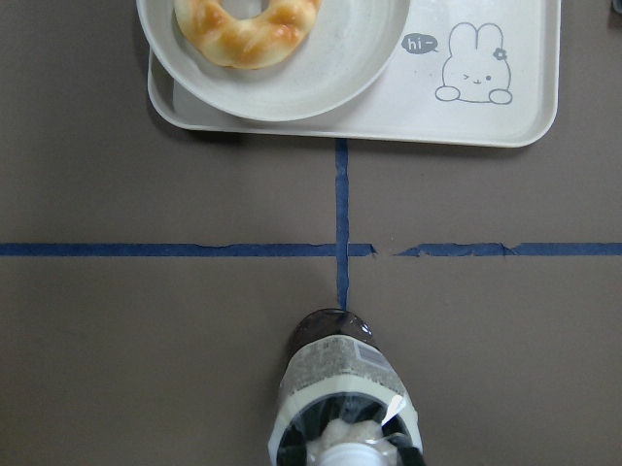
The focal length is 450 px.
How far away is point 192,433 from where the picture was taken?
0.34 meters

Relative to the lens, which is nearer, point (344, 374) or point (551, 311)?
point (344, 374)

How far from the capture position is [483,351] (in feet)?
1.14

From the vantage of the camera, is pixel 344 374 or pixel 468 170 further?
pixel 468 170

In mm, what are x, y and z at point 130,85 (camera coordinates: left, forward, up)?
(141, 348, 113)

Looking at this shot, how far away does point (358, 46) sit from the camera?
1.123 ft

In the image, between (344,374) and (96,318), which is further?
(96,318)

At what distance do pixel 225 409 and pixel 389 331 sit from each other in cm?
13.9

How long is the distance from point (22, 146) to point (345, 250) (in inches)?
10.32

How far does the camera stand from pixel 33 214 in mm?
345

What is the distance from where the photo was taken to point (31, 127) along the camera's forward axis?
0.35 meters

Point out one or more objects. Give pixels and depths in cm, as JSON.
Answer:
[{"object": "bottle", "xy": [342, 384], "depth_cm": 20.5}]

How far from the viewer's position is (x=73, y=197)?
346 mm

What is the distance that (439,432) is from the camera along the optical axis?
34.7 cm

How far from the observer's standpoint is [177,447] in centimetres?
34.4

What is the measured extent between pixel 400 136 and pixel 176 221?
0.18 meters

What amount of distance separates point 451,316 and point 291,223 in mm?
144

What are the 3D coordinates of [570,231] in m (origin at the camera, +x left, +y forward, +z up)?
(-0.202, 0.351, 0.000)
